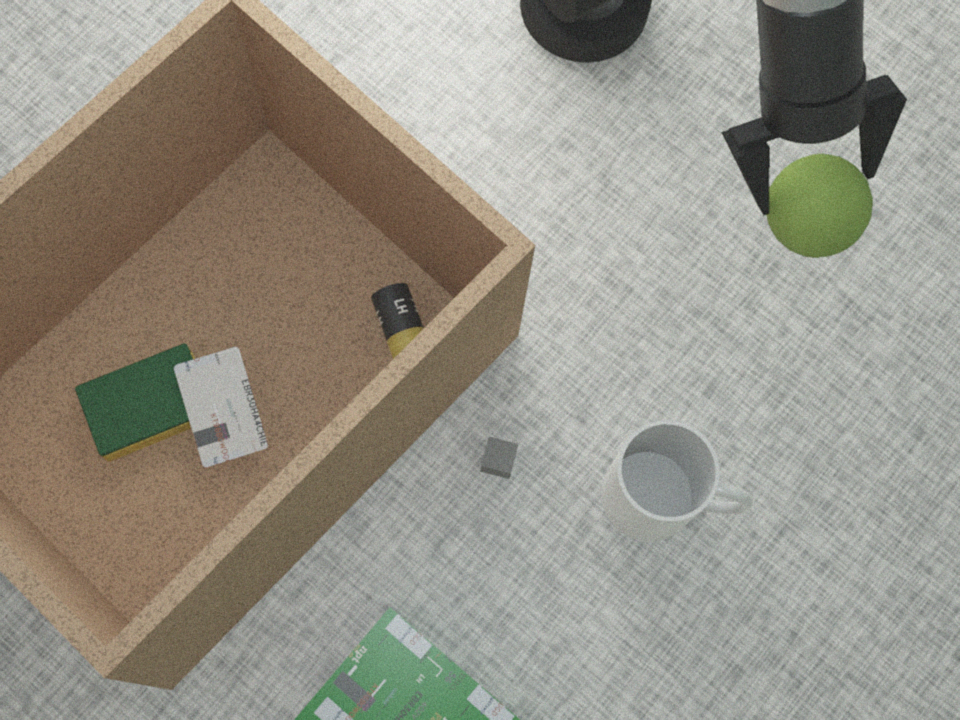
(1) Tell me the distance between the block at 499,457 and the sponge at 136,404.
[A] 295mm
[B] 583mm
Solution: [A]
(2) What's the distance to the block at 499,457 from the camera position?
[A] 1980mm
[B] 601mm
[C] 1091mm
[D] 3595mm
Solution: [C]
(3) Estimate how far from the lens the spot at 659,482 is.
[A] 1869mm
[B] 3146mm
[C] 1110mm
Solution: [C]
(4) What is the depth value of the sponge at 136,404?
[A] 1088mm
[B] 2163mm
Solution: [A]
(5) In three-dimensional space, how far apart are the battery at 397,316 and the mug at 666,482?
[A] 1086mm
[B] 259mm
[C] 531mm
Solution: [B]
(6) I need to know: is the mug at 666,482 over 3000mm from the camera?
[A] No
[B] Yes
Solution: [A]
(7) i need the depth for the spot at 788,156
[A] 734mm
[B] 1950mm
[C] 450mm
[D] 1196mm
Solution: [D]
